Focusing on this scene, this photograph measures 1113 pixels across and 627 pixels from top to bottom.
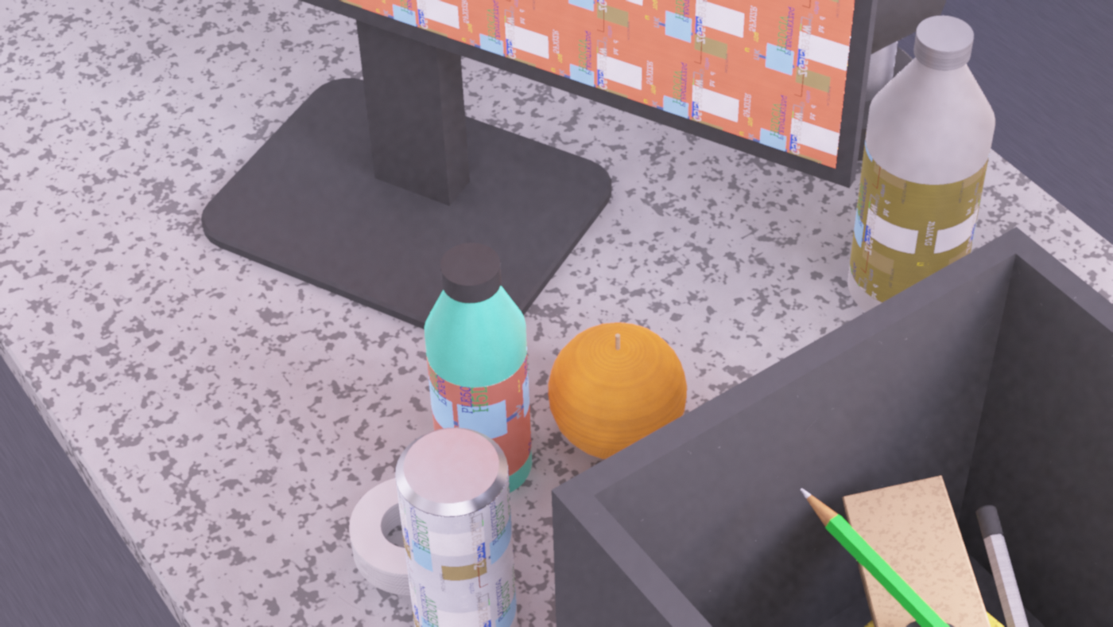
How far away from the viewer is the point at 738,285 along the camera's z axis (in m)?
1.180

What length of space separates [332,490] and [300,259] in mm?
172

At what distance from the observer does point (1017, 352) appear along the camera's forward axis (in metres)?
0.919

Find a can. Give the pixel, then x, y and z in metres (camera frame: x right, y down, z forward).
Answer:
(457, 530), at (-0.046, 0.101, 0.912)

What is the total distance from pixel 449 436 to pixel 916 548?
22.4cm

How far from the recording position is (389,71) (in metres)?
1.160

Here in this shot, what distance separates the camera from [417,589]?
0.963 metres

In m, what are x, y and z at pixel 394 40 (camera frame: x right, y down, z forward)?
(-0.094, -0.159, 1.140)

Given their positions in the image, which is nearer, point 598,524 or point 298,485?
point 598,524

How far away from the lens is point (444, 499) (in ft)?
2.972

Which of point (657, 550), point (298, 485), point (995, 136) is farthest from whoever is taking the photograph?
point (995, 136)

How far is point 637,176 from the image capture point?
1.248m

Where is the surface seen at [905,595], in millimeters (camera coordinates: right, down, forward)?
(147, 119, 824)

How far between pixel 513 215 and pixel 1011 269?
15.63 inches

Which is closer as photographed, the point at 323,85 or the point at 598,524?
the point at 598,524

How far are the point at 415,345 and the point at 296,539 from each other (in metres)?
0.151

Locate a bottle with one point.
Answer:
[921,167]

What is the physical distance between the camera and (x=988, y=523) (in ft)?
2.891

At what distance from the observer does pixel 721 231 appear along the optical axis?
3.976 ft
